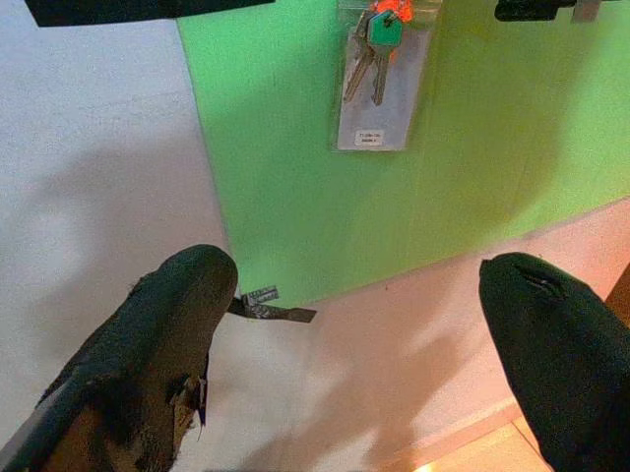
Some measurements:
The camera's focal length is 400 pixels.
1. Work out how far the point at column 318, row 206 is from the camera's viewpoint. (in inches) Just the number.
12.5
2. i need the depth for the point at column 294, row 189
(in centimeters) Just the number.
30.1
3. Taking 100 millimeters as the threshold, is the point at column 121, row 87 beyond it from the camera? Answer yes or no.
yes
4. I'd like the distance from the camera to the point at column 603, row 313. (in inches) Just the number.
2.7
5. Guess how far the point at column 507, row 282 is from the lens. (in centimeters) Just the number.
8.9
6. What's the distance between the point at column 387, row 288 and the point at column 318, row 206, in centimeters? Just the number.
14.8
